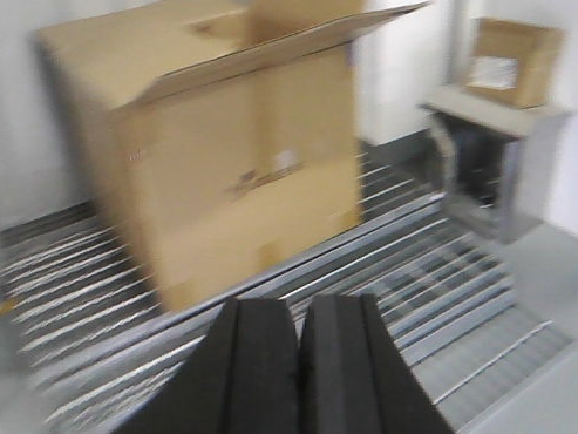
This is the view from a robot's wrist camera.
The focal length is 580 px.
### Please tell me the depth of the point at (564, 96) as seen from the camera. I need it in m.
Approx. 1.49 metres.

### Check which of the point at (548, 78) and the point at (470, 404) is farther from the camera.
The point at (548, 78).

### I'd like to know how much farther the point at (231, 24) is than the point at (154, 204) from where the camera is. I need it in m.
Approx. 0.41 metres.

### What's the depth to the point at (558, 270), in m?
Approx. 1.49 metres.

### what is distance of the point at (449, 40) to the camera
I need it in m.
Approx. 1.83 metres.

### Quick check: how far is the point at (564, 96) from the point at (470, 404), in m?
Approx. 0.84 metres.

